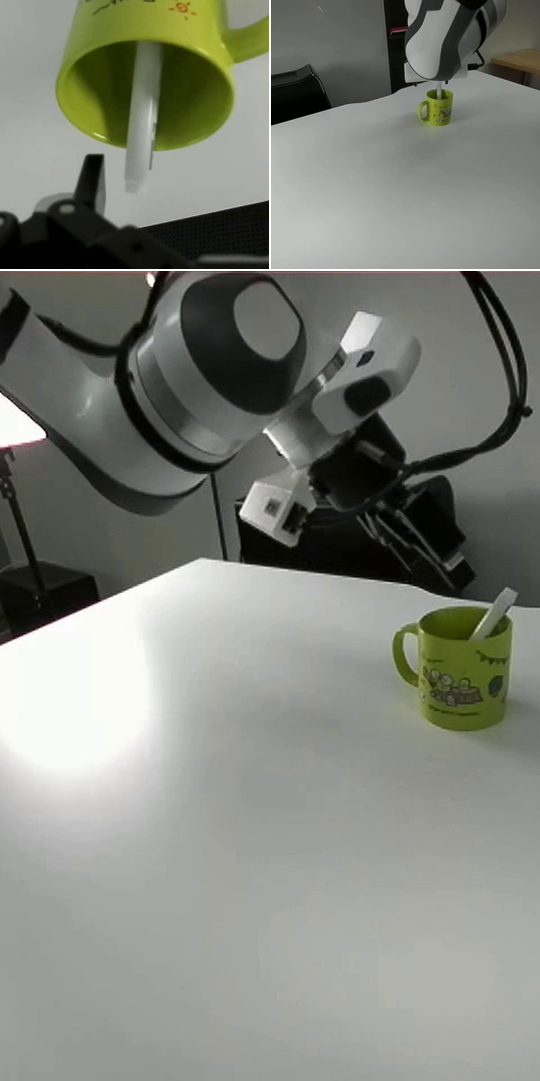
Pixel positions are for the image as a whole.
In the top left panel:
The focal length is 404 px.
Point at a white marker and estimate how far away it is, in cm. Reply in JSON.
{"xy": [143, 120], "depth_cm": 19.6}
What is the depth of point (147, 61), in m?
0.202
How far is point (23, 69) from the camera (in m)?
0.322
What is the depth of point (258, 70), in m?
0.307
